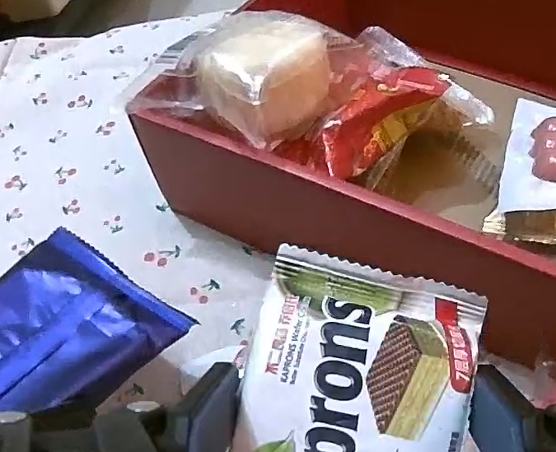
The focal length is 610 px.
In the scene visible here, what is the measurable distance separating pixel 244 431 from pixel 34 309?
10.7cm

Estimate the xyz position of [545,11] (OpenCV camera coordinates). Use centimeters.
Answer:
(14.6, -12.1, 30.4)

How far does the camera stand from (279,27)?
25.6cm

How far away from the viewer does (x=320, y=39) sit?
25.3 cm

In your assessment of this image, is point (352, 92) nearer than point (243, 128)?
No

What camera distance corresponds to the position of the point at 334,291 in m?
0.147

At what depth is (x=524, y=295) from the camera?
0.657ft

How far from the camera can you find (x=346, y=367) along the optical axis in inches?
5.38

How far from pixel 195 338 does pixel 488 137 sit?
0.614ft

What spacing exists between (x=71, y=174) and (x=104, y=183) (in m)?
0.027

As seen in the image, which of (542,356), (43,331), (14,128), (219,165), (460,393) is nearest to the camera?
(460,393)

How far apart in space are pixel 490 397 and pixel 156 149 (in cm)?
20.9

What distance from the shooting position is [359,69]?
26.9 cm

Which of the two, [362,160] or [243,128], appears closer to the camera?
[243,128]

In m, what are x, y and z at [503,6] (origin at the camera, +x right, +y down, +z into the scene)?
(0.126, -0.127, 0.318)

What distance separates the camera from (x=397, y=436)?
12.8cm

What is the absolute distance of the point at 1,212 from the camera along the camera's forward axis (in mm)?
346

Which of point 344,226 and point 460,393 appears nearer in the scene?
point 460,393

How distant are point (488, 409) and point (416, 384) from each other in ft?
0.071

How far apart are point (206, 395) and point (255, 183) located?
0.142 metres

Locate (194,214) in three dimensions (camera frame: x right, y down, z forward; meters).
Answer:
(-0.042, -0.006, 0.311)

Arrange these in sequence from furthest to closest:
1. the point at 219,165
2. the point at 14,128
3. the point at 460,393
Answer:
1. the point at 14,128
2. the point at 219,165
3. the point at 460,393

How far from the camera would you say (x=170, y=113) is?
26.0 cm
